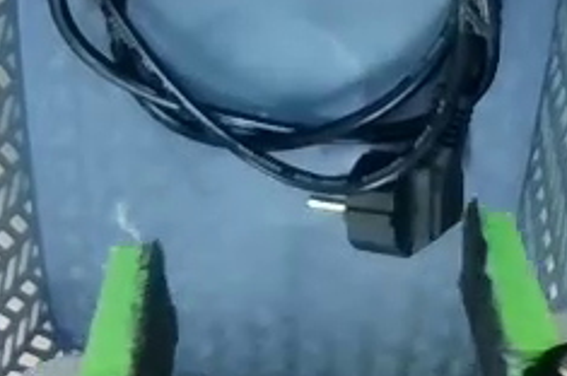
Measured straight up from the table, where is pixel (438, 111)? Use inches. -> 0.7 inches
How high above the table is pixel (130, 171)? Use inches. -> 0.0 inches
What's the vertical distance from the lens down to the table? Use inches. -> 11.2 inches
